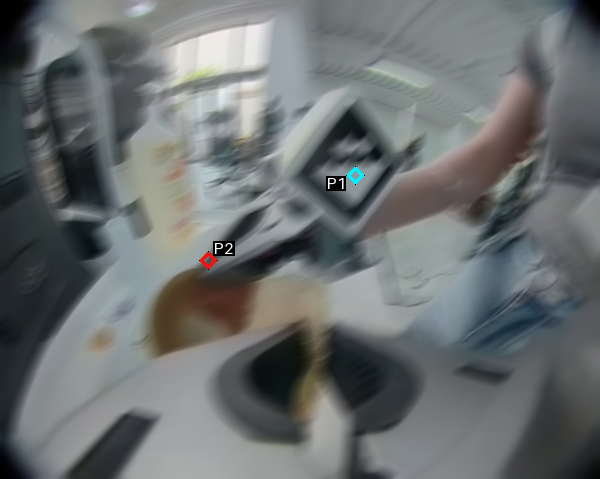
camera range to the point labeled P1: 86 millimetres
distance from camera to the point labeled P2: 151 millimetres
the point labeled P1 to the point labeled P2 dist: 151 millimetres
